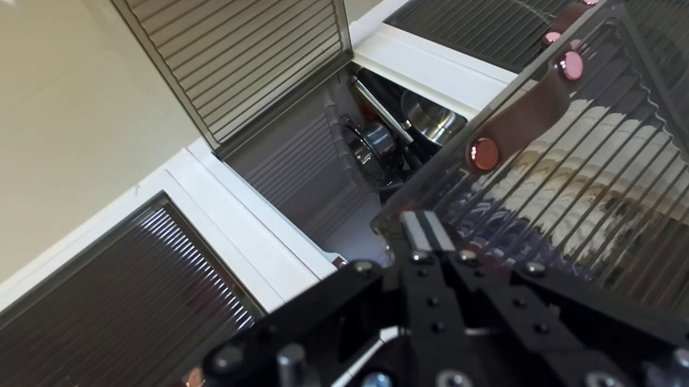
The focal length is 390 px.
1. Which lies at the greater depth: pixel (574, 284) or pixel (120, 250)?
pixel (120, 250)
2. Tell me the distance between the camera and pixel (66, 350). (in cm) Leave out the unit.
33
3. If I'm looking through this camera, how far away is pixel (105, 364)? (in cm) Leave out the unit.
32
4. From the camera, how far is pixel (366, 193)? (in cm) Leave out the unit.
68
5. Which object has the greater depth, pixel (443, 310) or pixel (48, 153)?
pixel (48, 153)
6. How far is pixel (574, 284) located from pixel (48, 153)? (in cm) Leave out the unit.
39
